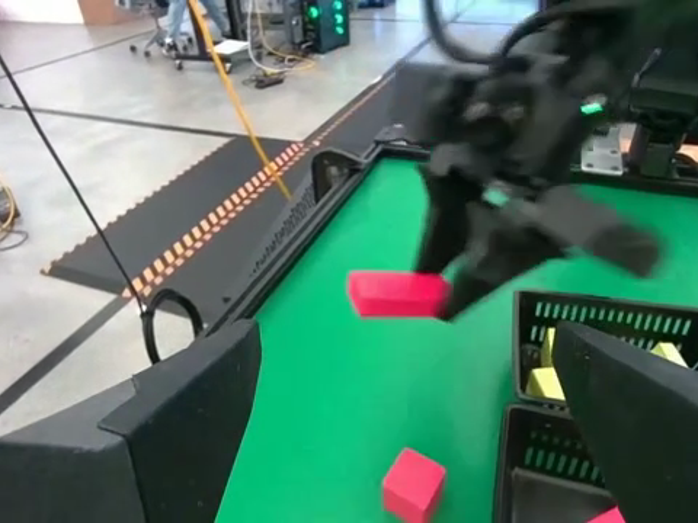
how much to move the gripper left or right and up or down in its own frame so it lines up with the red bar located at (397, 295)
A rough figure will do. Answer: right: 1 cm, down: 6 cm
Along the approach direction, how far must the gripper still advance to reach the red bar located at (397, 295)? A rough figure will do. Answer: ~16 cm
